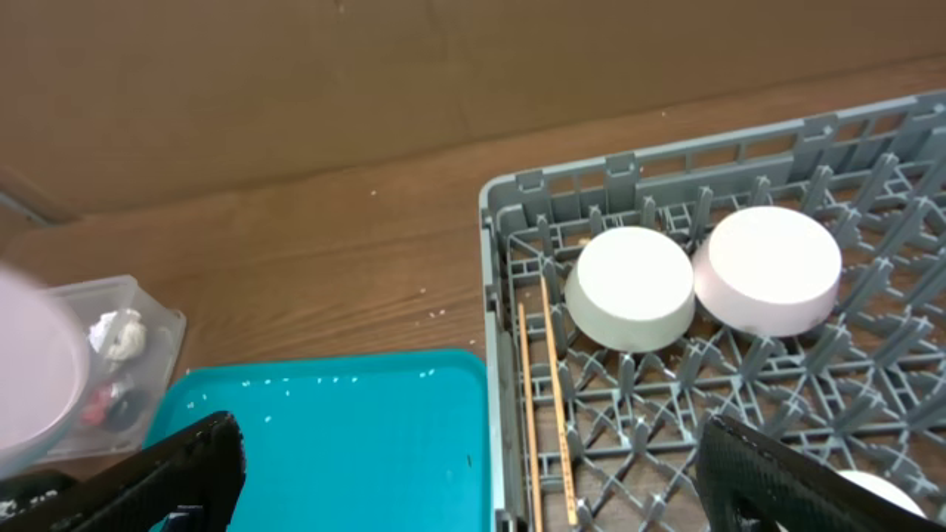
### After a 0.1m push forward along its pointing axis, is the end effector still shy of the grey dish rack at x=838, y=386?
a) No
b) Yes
b

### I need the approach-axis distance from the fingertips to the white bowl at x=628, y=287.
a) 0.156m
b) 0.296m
b

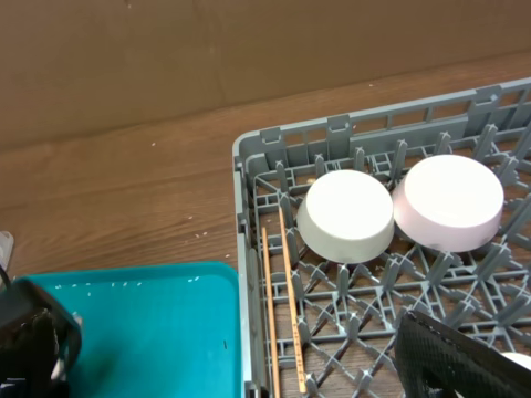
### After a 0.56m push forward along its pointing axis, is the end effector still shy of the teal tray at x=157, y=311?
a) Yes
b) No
b

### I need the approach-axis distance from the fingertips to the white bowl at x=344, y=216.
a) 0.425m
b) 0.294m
b

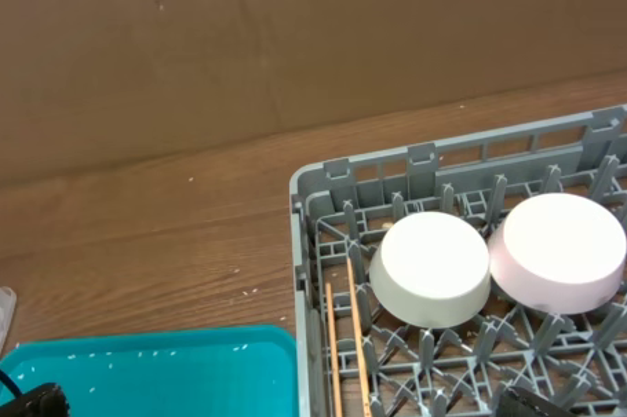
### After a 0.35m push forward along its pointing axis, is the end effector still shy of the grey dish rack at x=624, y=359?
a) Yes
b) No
b

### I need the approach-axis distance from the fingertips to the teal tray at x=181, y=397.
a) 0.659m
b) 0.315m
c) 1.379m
b

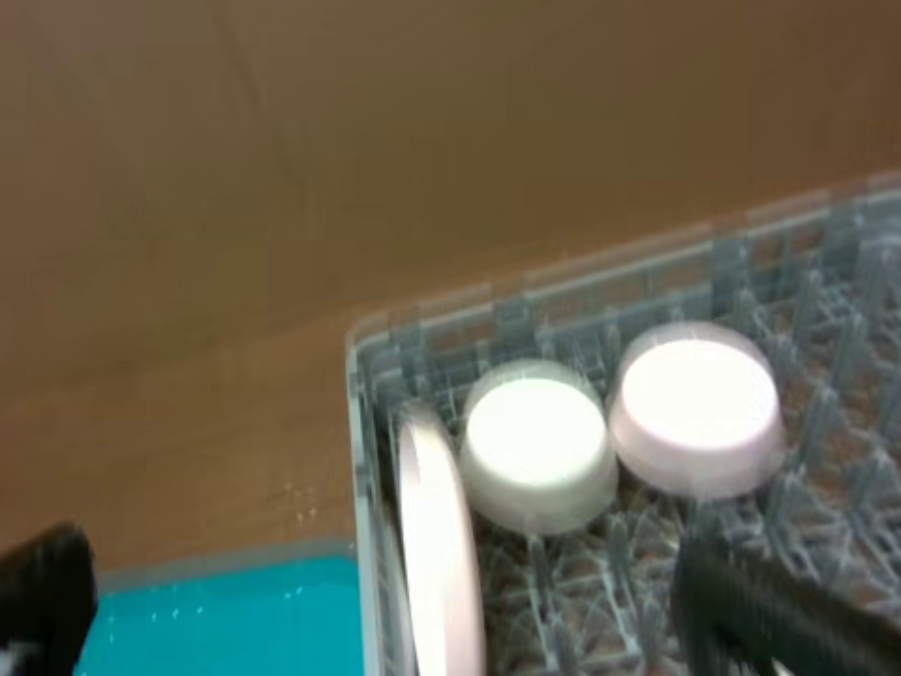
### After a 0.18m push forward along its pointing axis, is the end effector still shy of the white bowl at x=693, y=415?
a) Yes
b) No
a

